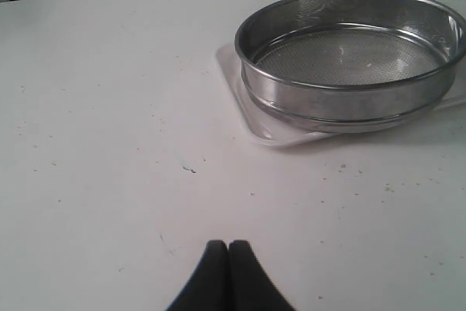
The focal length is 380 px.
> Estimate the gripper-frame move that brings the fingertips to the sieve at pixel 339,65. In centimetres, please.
right: 12.4, up: 3.1, forward: 31.5
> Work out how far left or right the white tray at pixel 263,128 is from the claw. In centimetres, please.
right: 3.7
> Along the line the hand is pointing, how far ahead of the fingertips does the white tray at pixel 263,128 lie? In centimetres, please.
24.3
